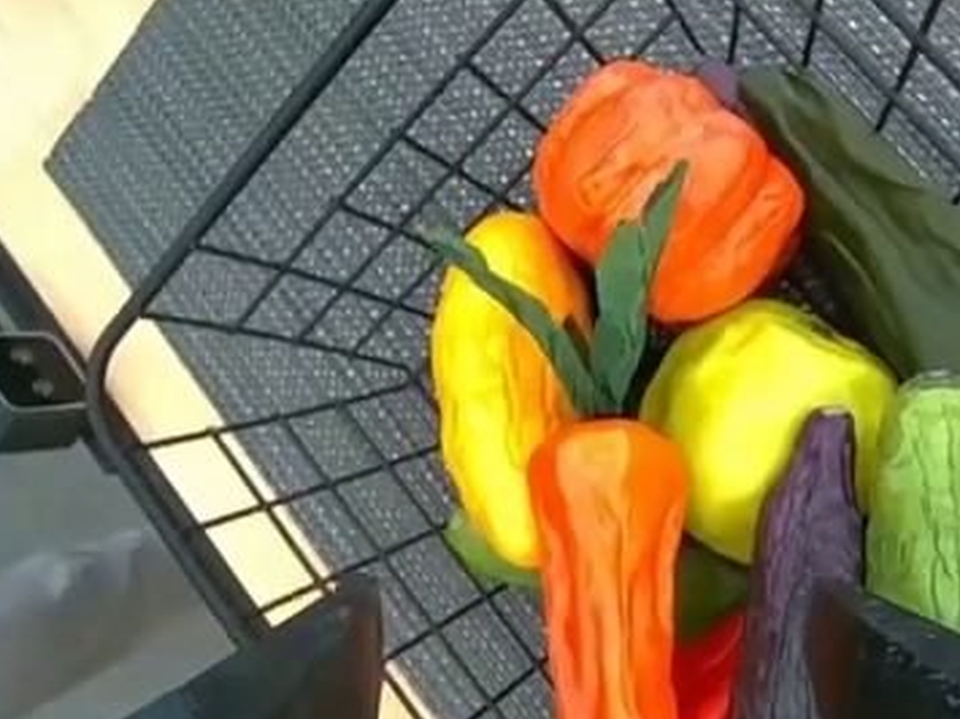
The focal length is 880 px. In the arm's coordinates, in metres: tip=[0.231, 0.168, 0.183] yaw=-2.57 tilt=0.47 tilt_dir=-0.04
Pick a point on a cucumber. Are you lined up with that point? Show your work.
Cucumber: at (950, 520)
Where the gripper would land: (754, 490)
Offset right in the image: about 0.044 m
Offset up in the image: about -0.001 m
Image right, in the arm's axes = (cos(yaw), sin(yaw)) = (cos(-2.57), sin(-2.57)) = (-0.841, -0.541)
Image up, in the arm's axes = (-sin(yaw), cos(yaw)) = (0.541, -0.841)
Move = offset right * image right + offset up * image up = 0.044 * (-0.841, -0.541) + (-0.001) * (0.541, -0.841) = (-0.038, -0.023) m
Target = tip + move = (0.231, 0.168) + (-0.038, -0.023) = (0.193, 0.145) m
Distance to move = sqrt((-0.038)^2 + (-0.023)^2) = 0.044 m
Lined up (within 0.02 m)? 0.044 >= 0.02, so no
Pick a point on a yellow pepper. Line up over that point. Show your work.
Yellow pepper: at (485, 360)
Where the gripper would land: (754, 490)
Offset right in the image: about -0.078 m
Offset up in the image: about 0.032 m
Image right, in the arm's axes = (cos(yaw), sin(yaw)) = (cos(-2.57), sin(-2.57)) = (-0.841, -0.541)
Image up, in the arm's axes = (-sin(yaw), cos(yaw)) = (0.541, -0.841)
Move = offset right * image right + offset up * image up = -0.078 * (-0.841, -0.541) + 0.032 * (0.541, -0.841) = (0.083, 0.015) m
Target = tip + move = (0.231, 0.168) + (0.083, 0.015) = (0.314, 0.183) m
Distance to move = sqrt(0.083^2 + 0.015^2) = 0.084 m
Lined up before the move (within 0.02 m)? 0.084 >= 0.02, so no
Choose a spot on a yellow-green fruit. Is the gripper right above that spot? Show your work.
Yellow-green fruit: at (763, 412)
Where the gripper would land: (754, 490)
Offset right in the image: about 0.002 m
Offset up in the image: about 0.019 m
Image right, in the arm's axes = (cos(yaw), sin(yaw)) = (cos(-2.57), sin(-2.57)) = (-0.841, -0.541)
Image up, in the arm's axes = (-sin(yaw), cos(yaw)) = (0.541, -0.841)
Move = offset right * image right + offset up * image up = 0.002 * (-0.841, -0.541) + 0.019 * (0.541, -0.841) = (0.009, -0.017) m
Target = tip + move = (0.231, 0.168) + (0.009, -0.017) = (0.240, 0.151) m
Distance to move = sqrt(0.009^2 + (-0.017)^2) = 0.019 m
Lined up (within 0.02 m)? 0.019 < 0.02, so yes
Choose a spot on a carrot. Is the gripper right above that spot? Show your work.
Carrot: at (617, 641)
Where the gripper would land: (754, 490)
Offset right in the image: about -0.029 m
Offset up in the image: about -0.037 m
Image right, in the arm's axes = (cos(yaw), sin(yaw)) = (cos(-2.57), sin(-2.57)) = (-0.841, -0.541)
Image up, in the arm's axes = (-sin(yaw), cos(yaw)) = (0.541, -0.841)
Move = offset right * image right + offset up * image up = -0.029 * (-0.841, -0.541) + (-0.037) * (0.541, -0.841) = (0.004, 0.047) m
Target = tip + move = (0.231, 0.168) + (0.004, 0.047) = (0.235, 0.215) m
Distance to move = sqrt(0.004^2 + 0.047^2) = 0.047 m
Lined up (within 0.02 m)? 0.047 >= 0.02, so no
